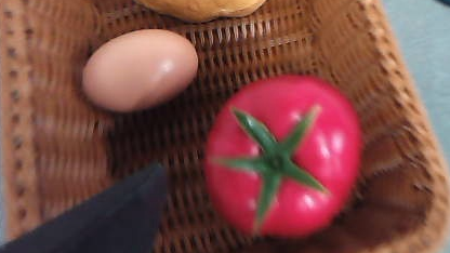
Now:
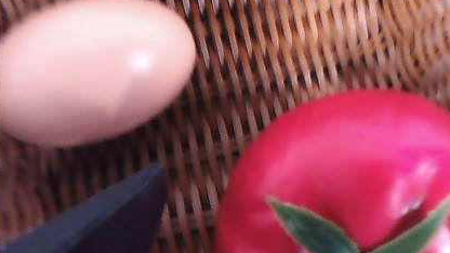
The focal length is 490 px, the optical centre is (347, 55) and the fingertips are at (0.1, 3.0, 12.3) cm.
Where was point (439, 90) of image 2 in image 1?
[345, 90]
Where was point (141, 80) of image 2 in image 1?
[166, 75]
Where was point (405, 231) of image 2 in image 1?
[296, 128]
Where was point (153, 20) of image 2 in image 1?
[175, 43]
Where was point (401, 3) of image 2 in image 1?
[324, 41]
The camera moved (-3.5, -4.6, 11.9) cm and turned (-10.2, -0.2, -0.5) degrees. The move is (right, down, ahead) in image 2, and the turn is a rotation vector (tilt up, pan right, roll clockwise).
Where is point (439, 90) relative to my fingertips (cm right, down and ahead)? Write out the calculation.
Match in image 1: (345, 90)
Lens distortion: small
Corrected for the turn = (345, 90) rotated by (10.2, 0.2, 0.5) degrees = (347, 2)
Shift in x = 347 - 439 = -92 px
Pixels from centre = 347 - 347 = 0 px
Depth = (focal length * move right - pixels from centre * move ahead) / shift = (490 * (-3.5) - 0 * 11.9) / (-92) = (-1715 - 0) / (-92) = -1715 / (-92) = 18.6 cm
Right of the camera = (x - centre x) * depth / focal length = (439 - 347) * 18.6 / 490 = 3.5 cm
Down from the camera = (y - centre y) * depth / focal length = (90 - 55) * 18.6 / 490 = 1.3 cm
From the fingertips = (right, down, depth) - fingertips = (3.5, 1.3, 18.6) - (0.1, 3.0, 12.3) = (3.4, -1.7, 6.3) cm
Between the fingers? no
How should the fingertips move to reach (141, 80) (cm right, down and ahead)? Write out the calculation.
Match in image 1: (166, 75)
Lens distortion: small
Corrected for the turn = (166, 75) rotated by (10.2, 0.2, 0.5) degrees = (167, -14)
Shift in y = -14 - 80 = -94 px
Pixels from centre = -14 - 55 = -69 px
Depth = (focal length * move down - pixels from centre * move ahead) / shift = (490 * (-4.6) - (-69) * 11.9) / (-94) = (-2254 - (-821.1)) / (-94) = -1432.9 / (-94) = 15.2 cm
Right of the camera = (x - centre x) * depth / focal length = (141 - 347) * 15.2 / 490 = -6.4 cm
Down from the camera = (y - centre y) * depth / focal length = (80 - 55) * 15.2 / 490 = 0.8 cm
From the fingertips = (right, down, depth) - fingertips = (-6.4, 0.8, 15.2) - (0.1, 3.0, 12.3) = (-6.5, -2.2, 2.9) cm
Between the fingers? no
